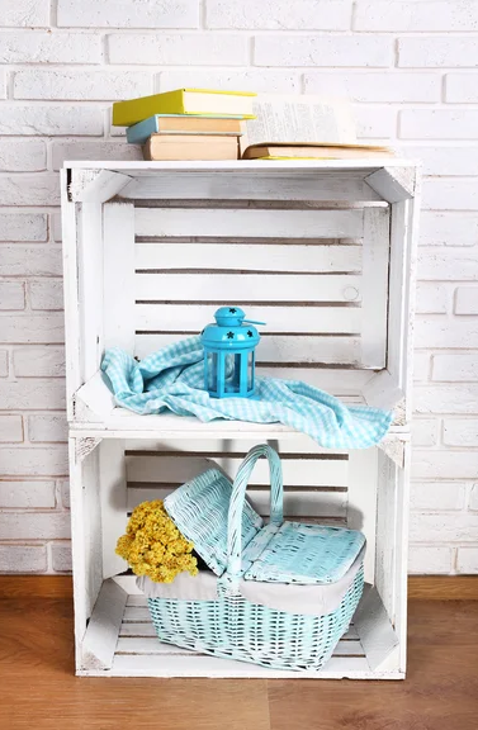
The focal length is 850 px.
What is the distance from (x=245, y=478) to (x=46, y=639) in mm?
623

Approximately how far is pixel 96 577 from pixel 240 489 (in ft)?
1.73

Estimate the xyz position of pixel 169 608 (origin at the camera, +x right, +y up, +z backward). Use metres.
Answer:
(-0.15, -0.51, -1.79)

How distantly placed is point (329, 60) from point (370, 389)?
738 millimetres

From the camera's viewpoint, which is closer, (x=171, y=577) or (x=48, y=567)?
(x=171, y=577)

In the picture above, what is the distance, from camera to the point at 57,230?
1950mm

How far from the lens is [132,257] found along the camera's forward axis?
193 centimetres

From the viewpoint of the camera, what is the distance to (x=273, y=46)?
1.88m

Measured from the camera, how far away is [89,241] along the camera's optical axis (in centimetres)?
175

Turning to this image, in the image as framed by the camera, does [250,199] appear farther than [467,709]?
Yes

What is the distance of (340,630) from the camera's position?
1.79 m

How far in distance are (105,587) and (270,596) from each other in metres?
0.53

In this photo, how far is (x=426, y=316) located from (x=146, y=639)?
965 millimetres

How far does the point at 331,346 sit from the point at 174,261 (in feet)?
1.35

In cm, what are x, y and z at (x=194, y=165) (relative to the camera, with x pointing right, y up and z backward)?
(-8, 37, -158)

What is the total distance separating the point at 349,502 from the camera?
6.66ft

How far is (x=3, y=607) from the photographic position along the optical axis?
6.73ft

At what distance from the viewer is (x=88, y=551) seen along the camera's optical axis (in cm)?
183

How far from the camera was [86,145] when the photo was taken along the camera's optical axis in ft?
6.27

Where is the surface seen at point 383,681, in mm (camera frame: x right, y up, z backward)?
(294, -643, -1730)

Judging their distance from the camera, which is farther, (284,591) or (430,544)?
(430,544)
